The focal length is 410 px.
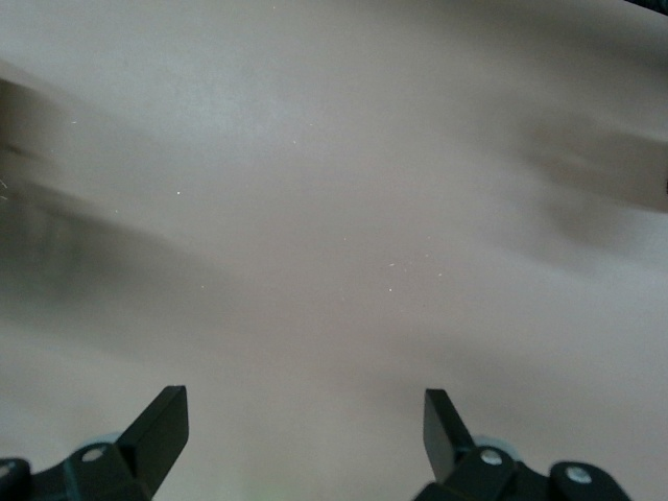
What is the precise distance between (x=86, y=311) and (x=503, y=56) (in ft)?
2.43

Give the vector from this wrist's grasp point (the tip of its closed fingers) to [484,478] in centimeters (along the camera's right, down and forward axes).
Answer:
(4.7, -0.5, -6.6)

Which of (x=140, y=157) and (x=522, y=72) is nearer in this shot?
(x=522, y=72)

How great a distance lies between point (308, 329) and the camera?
2.061 ft

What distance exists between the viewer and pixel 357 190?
0.60 meters

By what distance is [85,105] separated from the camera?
0.60 metres

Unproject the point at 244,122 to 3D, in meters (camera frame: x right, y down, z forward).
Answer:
(-0.135, -0.191, 0.593)

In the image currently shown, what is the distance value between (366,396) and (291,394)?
120 mm

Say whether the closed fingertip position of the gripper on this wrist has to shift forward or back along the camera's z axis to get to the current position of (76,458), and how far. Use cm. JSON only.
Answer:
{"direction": "back", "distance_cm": 4.3}

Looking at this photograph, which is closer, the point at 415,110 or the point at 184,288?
the point at 415,110

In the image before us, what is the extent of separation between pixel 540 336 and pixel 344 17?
552 millimetres

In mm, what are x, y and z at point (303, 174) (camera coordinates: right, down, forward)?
(-49, -114, 599)

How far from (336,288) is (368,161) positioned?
0.20m

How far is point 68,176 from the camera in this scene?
615mm

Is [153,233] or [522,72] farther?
[153,233]

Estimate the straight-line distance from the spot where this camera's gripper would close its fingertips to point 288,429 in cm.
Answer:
54.2

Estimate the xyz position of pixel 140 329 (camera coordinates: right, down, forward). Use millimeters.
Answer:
(-313, 123, 641)

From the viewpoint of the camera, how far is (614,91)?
56.5cm

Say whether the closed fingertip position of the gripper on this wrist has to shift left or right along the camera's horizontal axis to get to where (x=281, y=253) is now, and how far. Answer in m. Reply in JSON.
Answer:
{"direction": "left", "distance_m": 0.073}

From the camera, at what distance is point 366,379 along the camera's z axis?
63.5cm

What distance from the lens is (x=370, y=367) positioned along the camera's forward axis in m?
0.63

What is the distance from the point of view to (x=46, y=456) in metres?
0.68

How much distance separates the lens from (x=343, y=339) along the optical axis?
2.060 ft

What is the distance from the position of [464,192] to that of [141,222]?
0.49m

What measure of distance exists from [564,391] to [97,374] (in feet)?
2.44
